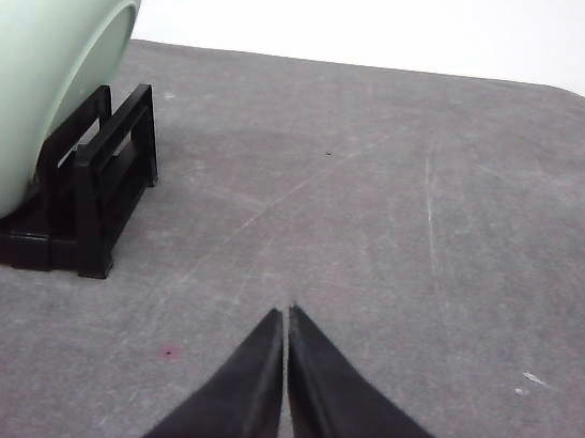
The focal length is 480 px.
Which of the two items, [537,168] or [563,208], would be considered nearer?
[563,208]

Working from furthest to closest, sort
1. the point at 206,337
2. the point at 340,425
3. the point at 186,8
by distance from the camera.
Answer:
the point at 186,8
the point at 206,337
the point at 340,425

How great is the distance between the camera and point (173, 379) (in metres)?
0.24

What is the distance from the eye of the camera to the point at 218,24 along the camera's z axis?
66.3cm

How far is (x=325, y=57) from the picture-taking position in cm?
67.9

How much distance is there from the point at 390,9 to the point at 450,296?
468mm

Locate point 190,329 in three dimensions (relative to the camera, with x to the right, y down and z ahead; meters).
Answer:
(-0.055, 0.060, 0.264)

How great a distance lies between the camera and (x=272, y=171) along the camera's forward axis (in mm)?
417

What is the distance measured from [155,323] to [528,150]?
423 mm

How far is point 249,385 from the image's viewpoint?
0.09m

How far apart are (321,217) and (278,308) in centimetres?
10.3

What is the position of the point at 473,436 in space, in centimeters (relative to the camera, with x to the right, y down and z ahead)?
(8.4, 10.2, 23.1)

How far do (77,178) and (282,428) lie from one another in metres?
0.16

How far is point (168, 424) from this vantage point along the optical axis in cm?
7.8

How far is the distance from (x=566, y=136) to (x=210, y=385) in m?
0.58

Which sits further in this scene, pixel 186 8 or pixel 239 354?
pixel 186 8

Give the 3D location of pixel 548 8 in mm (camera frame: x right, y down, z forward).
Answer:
(332, -274, 630)

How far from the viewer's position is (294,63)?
0.68 m

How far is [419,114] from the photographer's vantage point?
1.848 feet

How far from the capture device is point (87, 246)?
27.7cm

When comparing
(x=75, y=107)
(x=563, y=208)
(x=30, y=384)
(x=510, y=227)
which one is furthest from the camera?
(x=563, y=208)

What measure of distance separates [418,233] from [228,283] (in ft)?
0.50

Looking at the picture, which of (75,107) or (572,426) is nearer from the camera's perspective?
(572,426)
